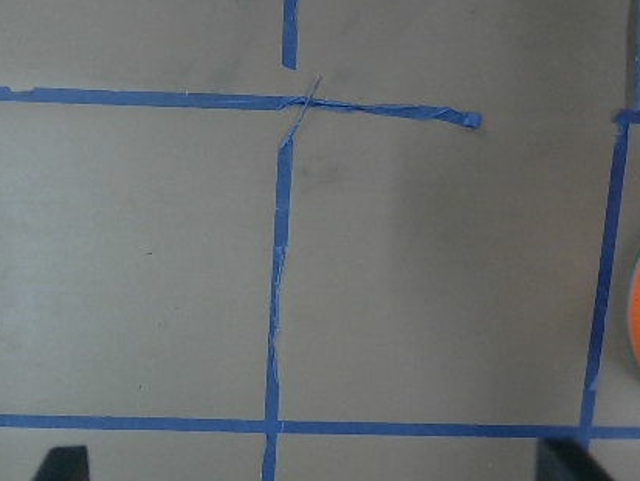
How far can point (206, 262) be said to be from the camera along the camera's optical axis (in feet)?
1.668

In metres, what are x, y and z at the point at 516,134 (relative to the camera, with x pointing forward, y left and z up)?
(0.516, -0.137, 0.075)

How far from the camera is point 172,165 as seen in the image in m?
0.491

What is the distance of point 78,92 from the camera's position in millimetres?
472

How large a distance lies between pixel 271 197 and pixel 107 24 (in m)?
0.163

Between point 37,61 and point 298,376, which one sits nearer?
point 37,61

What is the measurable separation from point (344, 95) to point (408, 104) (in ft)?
0.147

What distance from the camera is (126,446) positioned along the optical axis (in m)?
0.531

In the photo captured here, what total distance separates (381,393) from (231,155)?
0.208 meters

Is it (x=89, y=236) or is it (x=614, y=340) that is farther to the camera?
(x=614, y=340)

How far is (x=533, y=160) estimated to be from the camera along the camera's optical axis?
52.1 centimetres

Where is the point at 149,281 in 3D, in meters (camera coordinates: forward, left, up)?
(0.506, 0.121, -0.029)

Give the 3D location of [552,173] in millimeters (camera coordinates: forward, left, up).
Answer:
(525, -164, 48)

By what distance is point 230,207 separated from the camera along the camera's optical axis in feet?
1.647

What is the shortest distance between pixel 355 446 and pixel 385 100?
0.257 meters

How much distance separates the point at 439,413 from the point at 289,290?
0.485 ft

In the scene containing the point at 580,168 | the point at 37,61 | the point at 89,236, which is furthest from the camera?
the point at 580,168

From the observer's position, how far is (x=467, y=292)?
53.7cm

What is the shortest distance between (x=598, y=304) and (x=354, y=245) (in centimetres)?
18.7

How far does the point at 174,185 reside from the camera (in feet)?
1.620

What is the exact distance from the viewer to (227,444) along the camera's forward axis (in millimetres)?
540

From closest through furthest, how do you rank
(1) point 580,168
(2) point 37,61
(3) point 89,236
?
(2) point 37,61
(3) point 89,236
(1) point 580,168

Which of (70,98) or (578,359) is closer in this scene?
(70,98)
